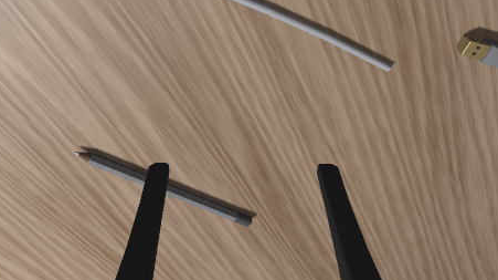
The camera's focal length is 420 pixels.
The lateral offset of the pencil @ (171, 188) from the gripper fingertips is 40 millimeters left.
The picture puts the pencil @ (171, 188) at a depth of 263 millimeters.
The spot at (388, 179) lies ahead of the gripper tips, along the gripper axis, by 115 millimeters.
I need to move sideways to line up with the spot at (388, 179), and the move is 99 millimeters right.
